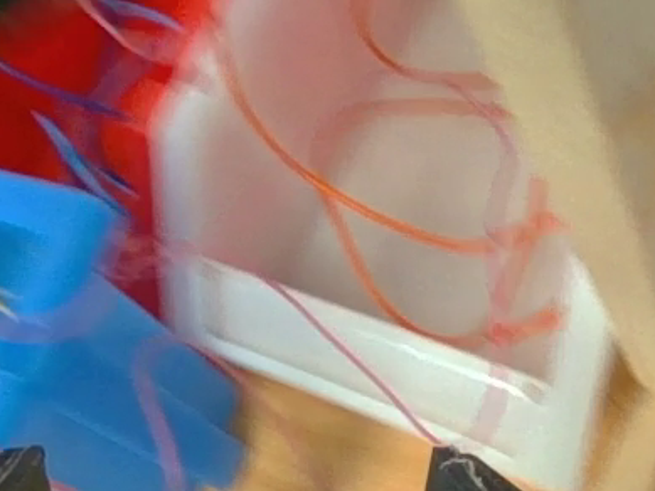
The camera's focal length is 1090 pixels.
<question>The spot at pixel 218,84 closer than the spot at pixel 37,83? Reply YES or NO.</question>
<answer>YES.</answer>
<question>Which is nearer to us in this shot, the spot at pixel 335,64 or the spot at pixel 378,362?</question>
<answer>The spot at pixel 378,362.</answer>
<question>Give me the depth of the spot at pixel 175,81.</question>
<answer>27.9 centimeters.</answer>
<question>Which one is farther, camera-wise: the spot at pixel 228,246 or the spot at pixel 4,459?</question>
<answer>The spot at pixel 228,246.</answer>
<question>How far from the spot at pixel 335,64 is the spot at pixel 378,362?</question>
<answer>9.2 centimeters.</answer>
